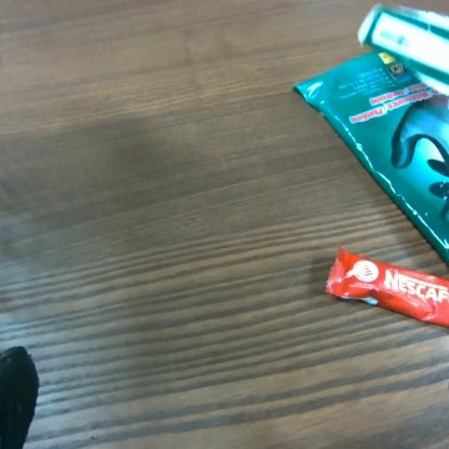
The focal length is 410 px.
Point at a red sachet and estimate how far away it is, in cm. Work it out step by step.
Position in the image: (432, 298)
Opposite edges: (419, 319), (432, 276)
Size in the image = √((432 − 419)² + (319 − 276)²) = 45 px
Real size ≈ 2.8 cm
Distance from the camera = focal length × real size ÷ size in the image = 410 × 2.8 ÷ 45 = 25.5 cm
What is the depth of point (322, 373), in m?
0.230
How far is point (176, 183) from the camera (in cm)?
29.1
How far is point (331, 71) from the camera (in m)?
0.342
